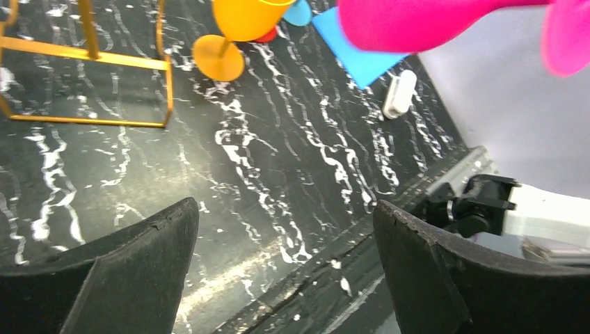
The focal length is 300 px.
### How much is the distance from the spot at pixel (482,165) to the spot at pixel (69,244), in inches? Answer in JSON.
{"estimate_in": 31.0}

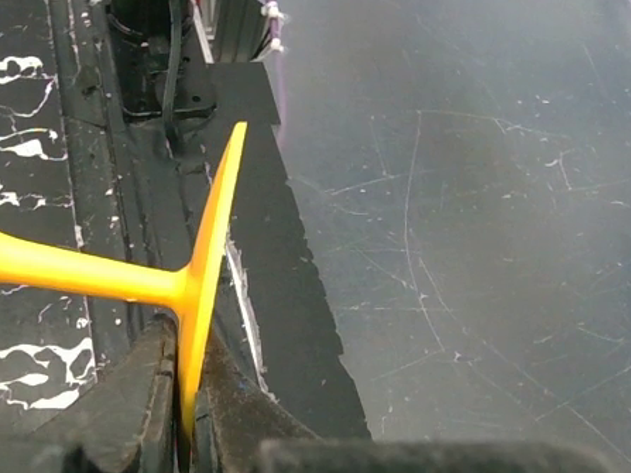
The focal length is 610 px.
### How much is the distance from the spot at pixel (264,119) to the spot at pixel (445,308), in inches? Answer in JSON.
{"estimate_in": 7.3}

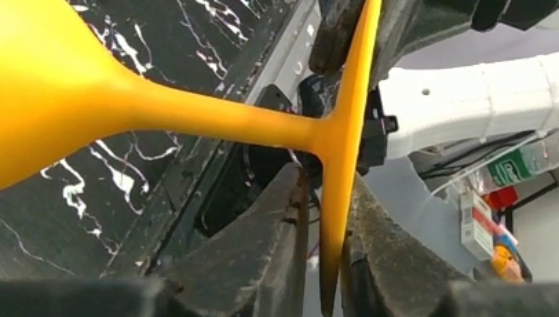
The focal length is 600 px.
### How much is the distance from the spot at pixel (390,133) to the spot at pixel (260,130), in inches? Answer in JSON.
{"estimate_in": 13.5}

